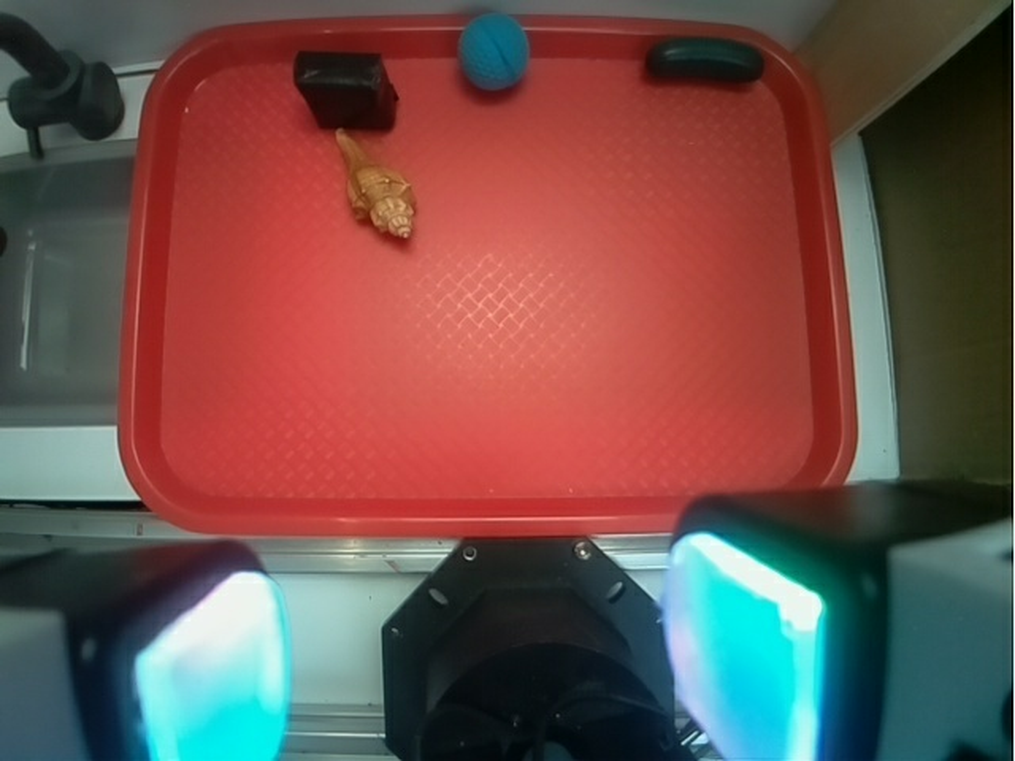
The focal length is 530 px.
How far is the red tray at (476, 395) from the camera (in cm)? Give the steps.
Physical size ≈ 42.2 cm
Edges: (127, 276), (844, 276)
Size in the image = 844 − 127 = 717 px
Distance = focal length × physical size ÷ size in the image = 530 × 42.2 ÷ 717 = 31.2 cm
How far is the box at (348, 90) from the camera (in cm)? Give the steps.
Physical size ≈ 5.6 cm
Edges: (298, 89), (396, 92)
Size in the image = √((396 − 298)² + (92 − 89)²) = 98 px
Distance = focal length × physical size ÷ size in the image = 530 × 5.6 ÷ 98 = 30.3 cm
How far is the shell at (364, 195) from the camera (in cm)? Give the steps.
Physical size ≈ 3.1 cm
Edges: (352, 211), (385, 168)
Size in the image = √((385 − 352)² + (211 − 168)²) = 54 px
Distance = focal length × physical size ÷ size in the image = 530 × 3.1 ÷ 54 = 30.4 cm
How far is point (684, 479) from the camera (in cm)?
30.2
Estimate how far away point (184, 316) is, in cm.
30.1
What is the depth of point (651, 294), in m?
0.31
